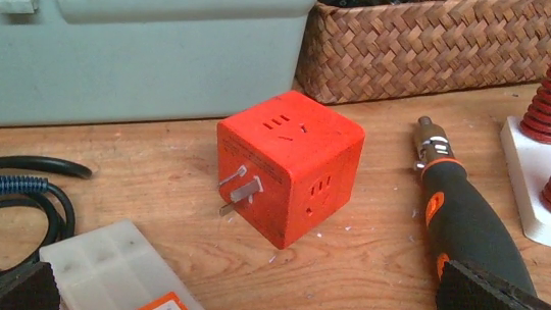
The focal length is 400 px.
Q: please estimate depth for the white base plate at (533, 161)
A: approximately 26.5 cm
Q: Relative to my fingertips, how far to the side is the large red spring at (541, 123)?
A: right by 20.7 cm
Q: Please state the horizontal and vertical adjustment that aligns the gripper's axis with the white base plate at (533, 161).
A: right by 19.2 cm / down by 5.5 cm
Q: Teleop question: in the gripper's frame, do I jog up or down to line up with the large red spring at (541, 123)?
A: down
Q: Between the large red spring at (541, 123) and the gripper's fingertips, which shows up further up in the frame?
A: the large red spring at (541, 123)
